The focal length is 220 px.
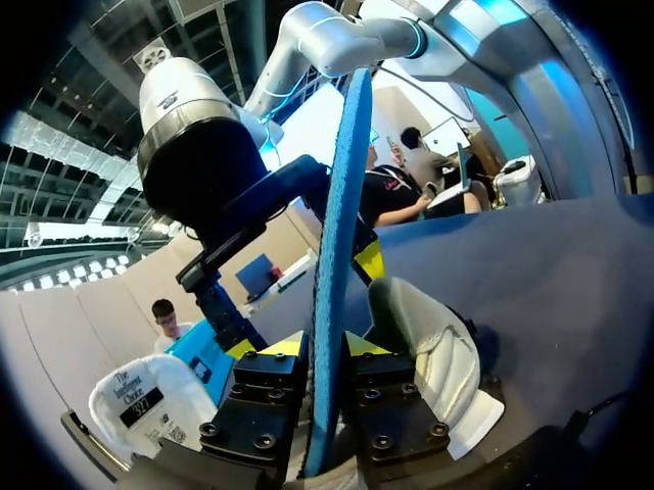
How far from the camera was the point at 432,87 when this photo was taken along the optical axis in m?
1.869

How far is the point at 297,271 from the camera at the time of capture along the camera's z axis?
172.4 centimetres

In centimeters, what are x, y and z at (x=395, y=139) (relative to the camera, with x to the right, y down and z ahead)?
(78.3, -122.6, 207.9)

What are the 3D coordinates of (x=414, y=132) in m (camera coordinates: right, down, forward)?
(0.852, -1.127, 1.719)

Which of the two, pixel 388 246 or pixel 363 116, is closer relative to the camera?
pixel 363 116

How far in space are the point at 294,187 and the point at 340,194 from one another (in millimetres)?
74

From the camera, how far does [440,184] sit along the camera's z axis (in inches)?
66.44

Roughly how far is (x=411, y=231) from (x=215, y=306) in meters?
0.501

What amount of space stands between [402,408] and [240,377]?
6.0 cm

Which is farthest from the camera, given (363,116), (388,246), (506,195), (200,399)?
(506,195)

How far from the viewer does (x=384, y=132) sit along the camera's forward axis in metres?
2.057

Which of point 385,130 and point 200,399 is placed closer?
point 200,399

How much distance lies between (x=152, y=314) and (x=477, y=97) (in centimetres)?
396.2

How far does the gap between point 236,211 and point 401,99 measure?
3078 millimetres

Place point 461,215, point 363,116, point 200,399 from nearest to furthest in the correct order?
point 363,116, point 200,399, point 461,215

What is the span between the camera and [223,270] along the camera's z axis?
91.27 inches

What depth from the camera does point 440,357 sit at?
0.076 metres

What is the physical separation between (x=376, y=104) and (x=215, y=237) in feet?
8.791

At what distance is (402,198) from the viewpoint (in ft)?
4.211

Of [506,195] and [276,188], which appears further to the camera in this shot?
[506,195]

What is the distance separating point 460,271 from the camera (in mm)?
252

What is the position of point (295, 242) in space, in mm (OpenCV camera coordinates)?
(-314, -80, 2299)

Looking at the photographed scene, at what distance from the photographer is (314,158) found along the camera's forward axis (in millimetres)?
142
